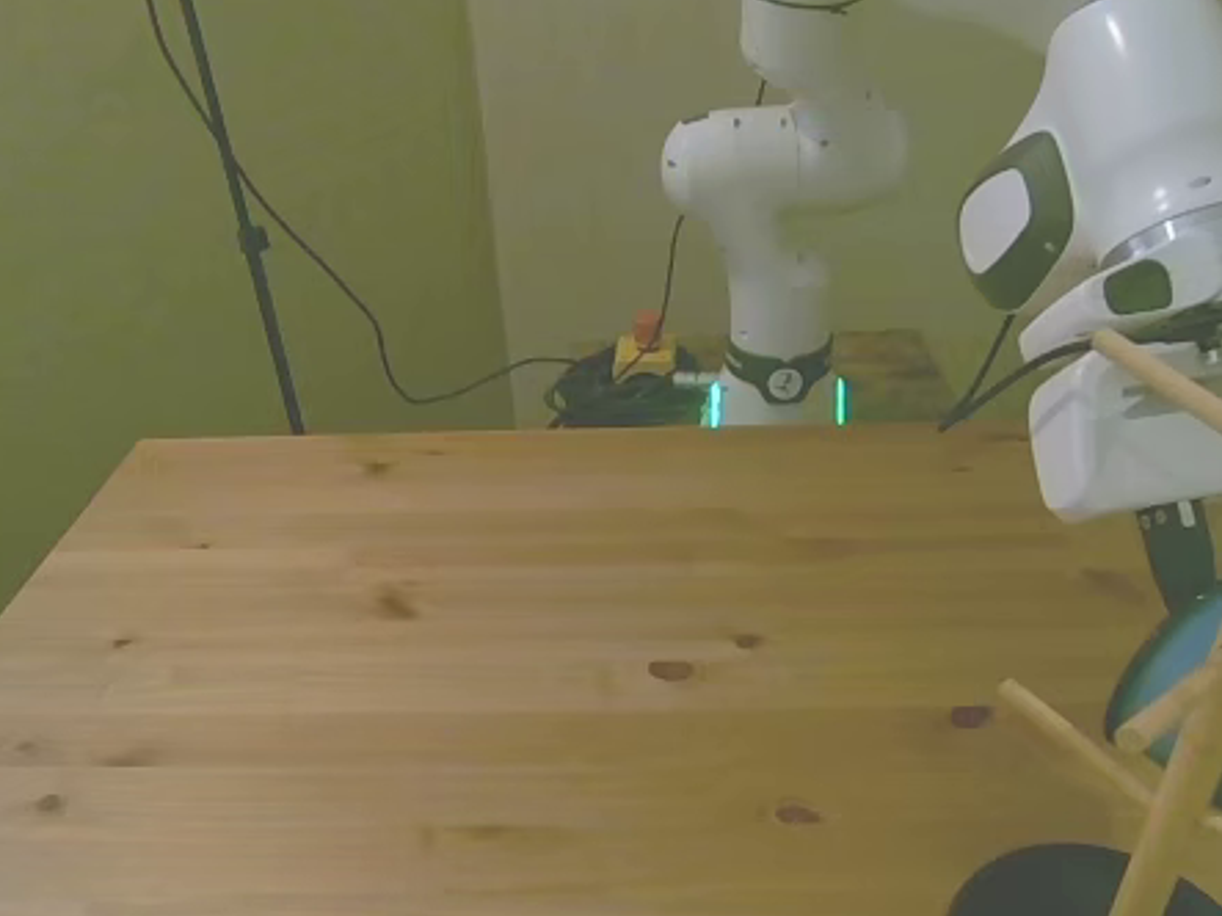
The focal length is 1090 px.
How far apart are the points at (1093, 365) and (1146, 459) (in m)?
0.047
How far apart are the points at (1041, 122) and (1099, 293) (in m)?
0.141
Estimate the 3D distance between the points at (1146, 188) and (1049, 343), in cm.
8.4
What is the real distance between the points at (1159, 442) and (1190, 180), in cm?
12.2
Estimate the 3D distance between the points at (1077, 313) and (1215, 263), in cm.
6.3
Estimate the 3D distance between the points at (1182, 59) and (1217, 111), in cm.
3.0
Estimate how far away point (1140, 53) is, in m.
0.504
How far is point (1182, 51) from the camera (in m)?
0.498
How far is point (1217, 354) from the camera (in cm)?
49.0
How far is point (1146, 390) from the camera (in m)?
0.487
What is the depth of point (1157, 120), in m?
0.497
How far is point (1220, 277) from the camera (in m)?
0.475
